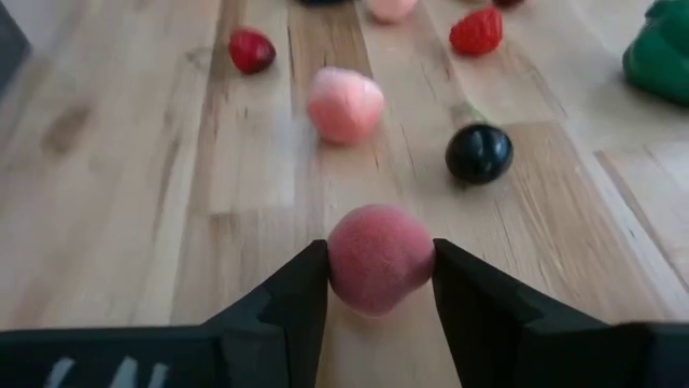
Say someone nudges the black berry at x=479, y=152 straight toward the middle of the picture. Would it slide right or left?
left
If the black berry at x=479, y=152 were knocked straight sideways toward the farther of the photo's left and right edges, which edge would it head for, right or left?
left
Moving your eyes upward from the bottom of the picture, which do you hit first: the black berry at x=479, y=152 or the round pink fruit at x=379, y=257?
the round pink fruit
